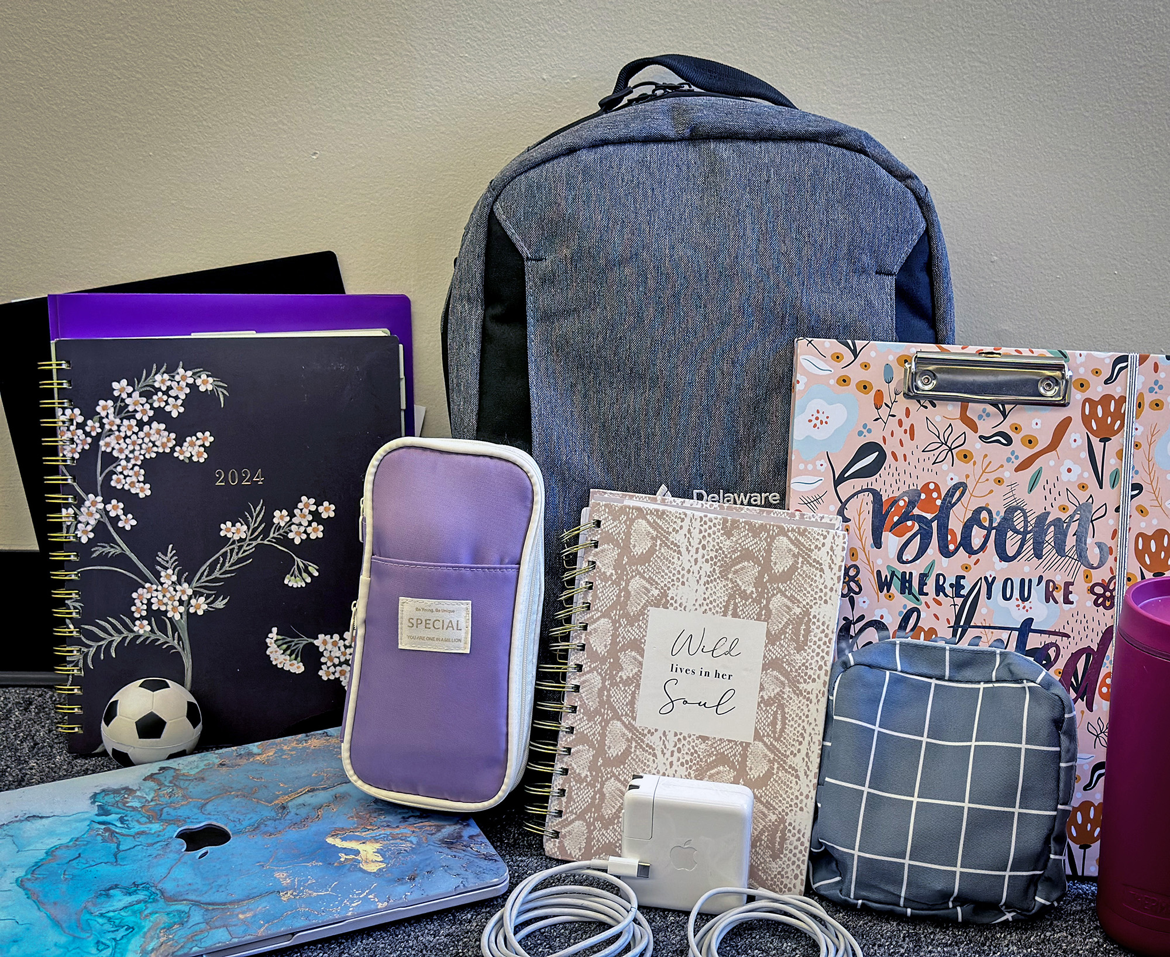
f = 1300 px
The segment joining the silver clipboard clip seen at column 988, row 378 and the purple plastic folder seen at column 224, row 317 has a length of 49 centimeters.
The estimate for the length of the silver clipboard clip is 10 centimeters.
The width of the snakeskin print spiral notebook is 16 centimeters.
The purple pencil pouch seen at column 447, row 623 is roughly 10 centimeters across.
The span of the gray backpack from edge to edge is 31 centimeters.
